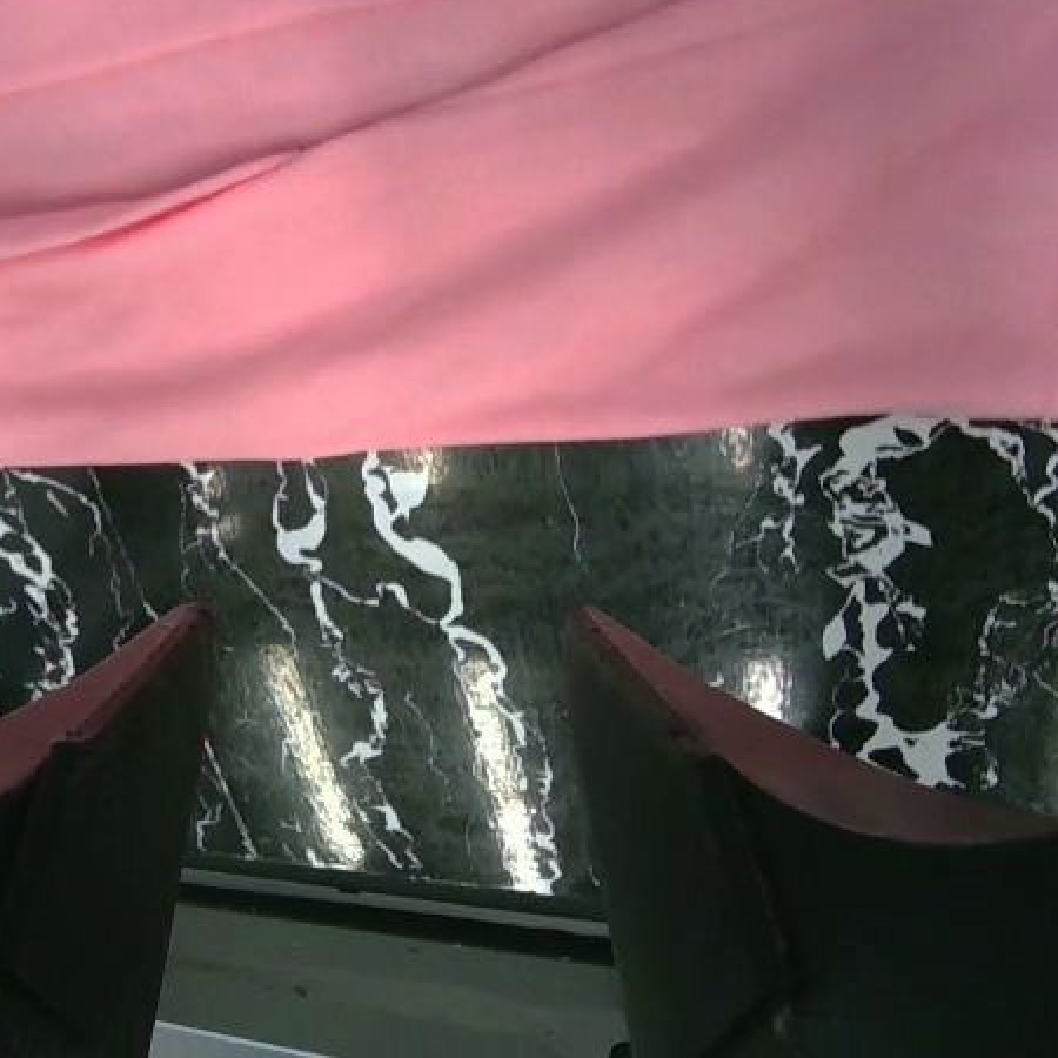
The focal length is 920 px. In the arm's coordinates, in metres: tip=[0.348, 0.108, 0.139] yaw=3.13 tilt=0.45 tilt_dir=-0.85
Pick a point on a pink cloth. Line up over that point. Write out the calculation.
Pink cloth: pixel (22, 198)
Where the gripper would land: (531, 346)
Error right in the image ≈ -0.157 m
Error up in the image ≈ 0.031 m
Image right, in the arm's axes = (cos(yaw), sin(yaw)) = (cos(3.13), sin(3.13)) = (-1.000, 0.012)
Image up, in the arm's axes = (-sin(yaw), cos(yaw)) = (-0.012, -1.000)
Move = error right × image right + error up × image up = -0.157 × (-1.000, 0.012) + 0.031 × (-0.012, -1.000) = (0.157, -0.033) m
New position = tip + move = (0.348, 0.108) + (0.157, -0.033) = (0.505, 0.075) m
Length of the move = √(0.157² + (-0.033)²) = 0.160 m
Lined up to begin with (within 0.02 m)? 0.160 ≥ 0.02, so no
